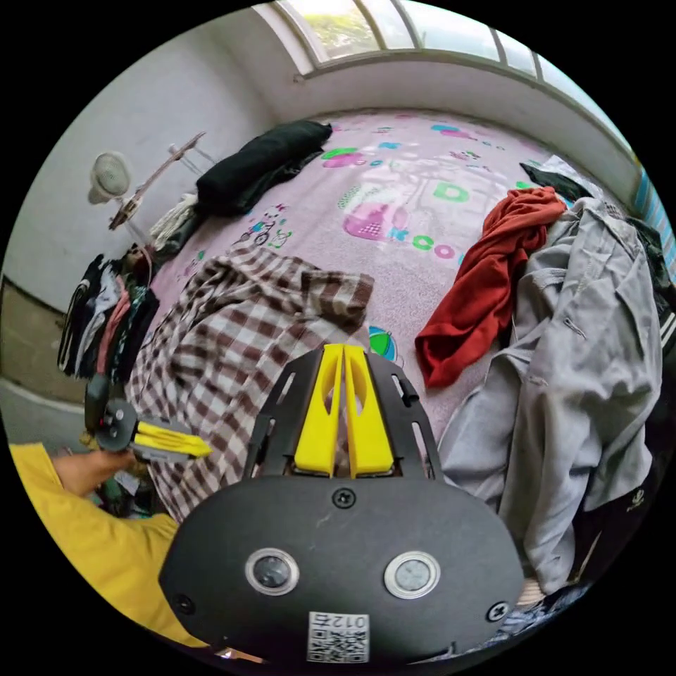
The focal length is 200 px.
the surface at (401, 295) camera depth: 11.3 inches
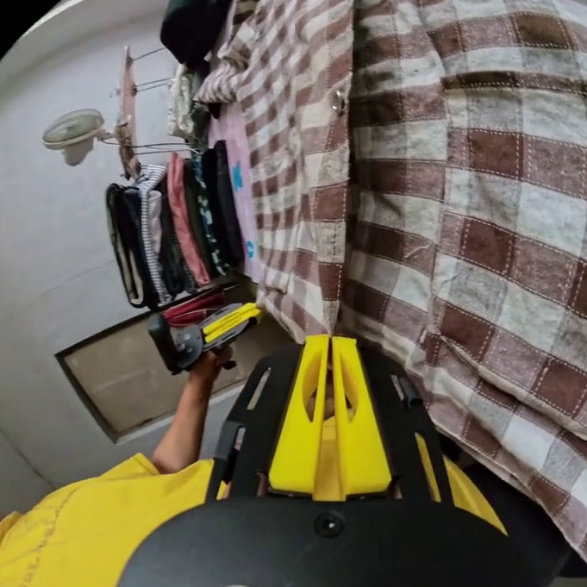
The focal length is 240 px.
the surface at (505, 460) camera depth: 4.0 inches
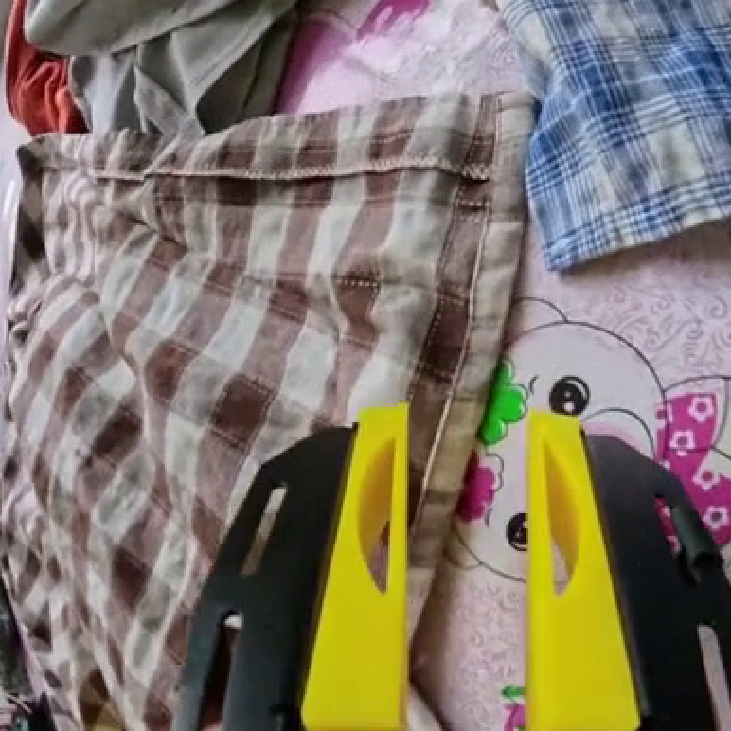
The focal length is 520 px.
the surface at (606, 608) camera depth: 2.6 inches
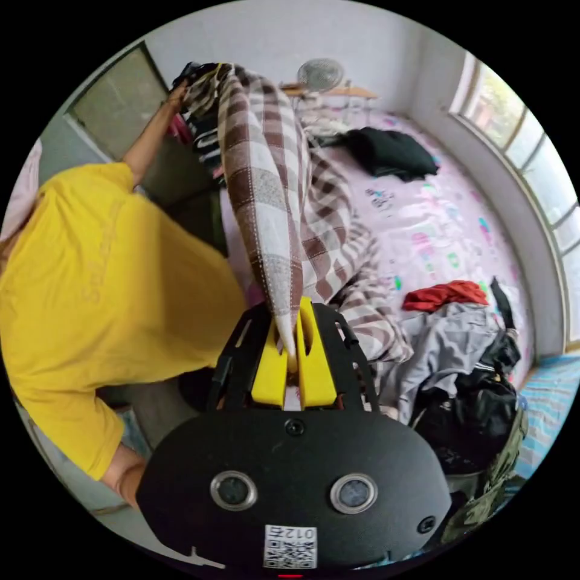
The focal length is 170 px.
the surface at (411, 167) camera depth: 24.5 inches
